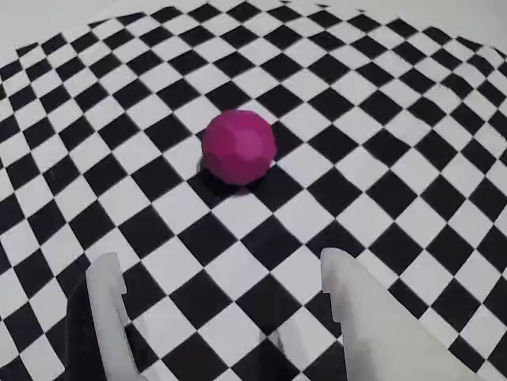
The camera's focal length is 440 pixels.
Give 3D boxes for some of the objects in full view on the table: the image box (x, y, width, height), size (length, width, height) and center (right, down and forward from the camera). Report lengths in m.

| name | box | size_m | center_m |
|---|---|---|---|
| magenta faceted ball | [202, 110, 74, 76] | [0.032, 0.024, 0.031] | [-0.006, -0.015, 0.193] |

